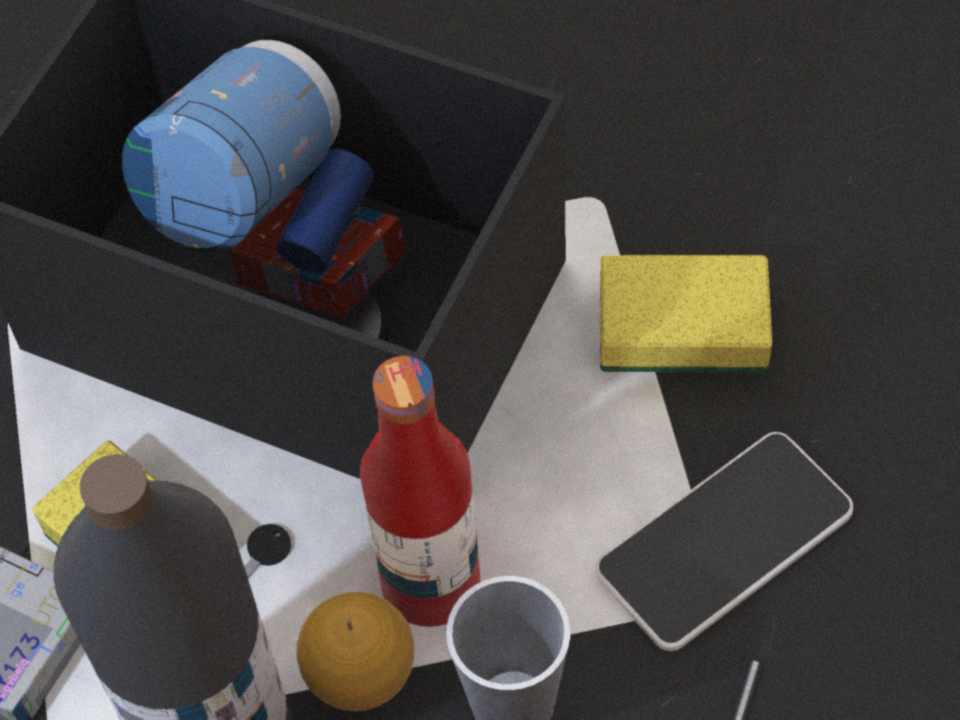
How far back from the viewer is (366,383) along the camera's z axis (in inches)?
44.56

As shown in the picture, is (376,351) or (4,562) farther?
(4,562)

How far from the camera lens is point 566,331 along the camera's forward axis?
129.3cm

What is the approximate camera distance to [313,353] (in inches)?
44.46

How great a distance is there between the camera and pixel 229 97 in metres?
1.16

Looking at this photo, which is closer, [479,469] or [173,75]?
[479,469]

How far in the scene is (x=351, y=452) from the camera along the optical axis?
1216mm

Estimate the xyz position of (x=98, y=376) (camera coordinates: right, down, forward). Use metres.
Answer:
(-0.244, 0.011, 1.285)

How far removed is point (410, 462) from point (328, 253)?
0.21 meters

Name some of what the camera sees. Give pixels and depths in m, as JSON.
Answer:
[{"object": "jar", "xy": [231, 145], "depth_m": 1.138}]

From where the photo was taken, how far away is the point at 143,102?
1.34 metres

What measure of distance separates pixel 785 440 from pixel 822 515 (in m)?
0.06

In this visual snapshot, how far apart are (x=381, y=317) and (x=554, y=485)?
0.497 feet

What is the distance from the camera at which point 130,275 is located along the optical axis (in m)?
1.15

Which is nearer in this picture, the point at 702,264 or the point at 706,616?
the point at 706,616

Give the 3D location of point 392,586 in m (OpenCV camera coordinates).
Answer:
(-0.050, 0.130, 1.157)

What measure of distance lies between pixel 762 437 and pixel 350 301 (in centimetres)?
26.9

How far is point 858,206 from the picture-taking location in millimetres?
1337
